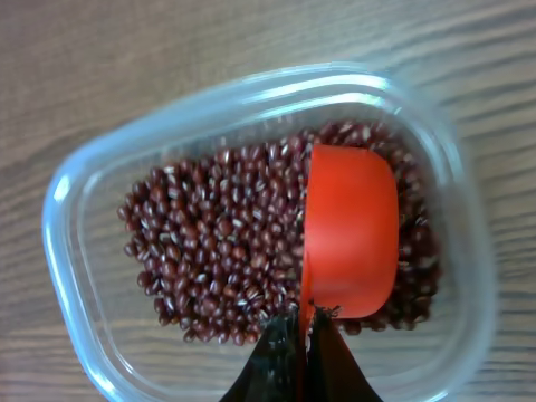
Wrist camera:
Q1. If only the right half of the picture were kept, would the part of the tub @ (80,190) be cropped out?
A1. yes

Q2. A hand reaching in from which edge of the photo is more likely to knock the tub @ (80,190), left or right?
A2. left

